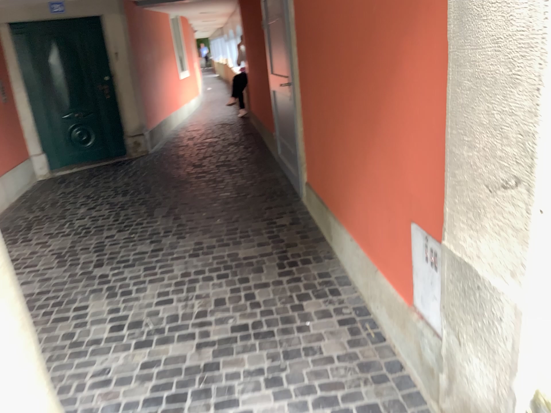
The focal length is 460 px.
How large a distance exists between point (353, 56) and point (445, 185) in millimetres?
980

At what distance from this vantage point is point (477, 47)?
1.14m

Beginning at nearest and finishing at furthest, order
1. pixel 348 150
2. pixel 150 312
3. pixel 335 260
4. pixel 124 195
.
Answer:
pixel 348 150 → pixel 150 312 → pixel 335 260 → pixel 124 195

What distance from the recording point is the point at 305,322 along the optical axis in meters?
2.47

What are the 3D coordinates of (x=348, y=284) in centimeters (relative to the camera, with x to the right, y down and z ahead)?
(47, 47, 277)

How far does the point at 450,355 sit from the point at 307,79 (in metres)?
2.09

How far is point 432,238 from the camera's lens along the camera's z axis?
5.29ft

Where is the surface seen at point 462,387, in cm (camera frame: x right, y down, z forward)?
(62, 58, 148)

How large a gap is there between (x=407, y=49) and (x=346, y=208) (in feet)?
3.89

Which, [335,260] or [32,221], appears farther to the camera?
[32,221]

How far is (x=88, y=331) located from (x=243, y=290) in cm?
91

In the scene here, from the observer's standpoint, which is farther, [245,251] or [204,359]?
[245,251]

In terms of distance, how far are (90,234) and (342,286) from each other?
233cm

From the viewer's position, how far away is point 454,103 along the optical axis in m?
1.27

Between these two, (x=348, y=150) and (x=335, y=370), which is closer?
(x=335, y=370)

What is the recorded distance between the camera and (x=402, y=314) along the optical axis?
6.53 ft

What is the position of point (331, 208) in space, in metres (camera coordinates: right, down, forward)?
(0.39, 0.01, 2.96)

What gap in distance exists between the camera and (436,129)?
1467 millimetres

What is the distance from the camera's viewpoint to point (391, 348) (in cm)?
218

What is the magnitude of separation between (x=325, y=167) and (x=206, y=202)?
1740mm

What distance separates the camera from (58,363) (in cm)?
236

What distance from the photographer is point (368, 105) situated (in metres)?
2.06

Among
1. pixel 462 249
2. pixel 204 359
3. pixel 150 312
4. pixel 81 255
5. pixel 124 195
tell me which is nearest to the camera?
pixel 462 249
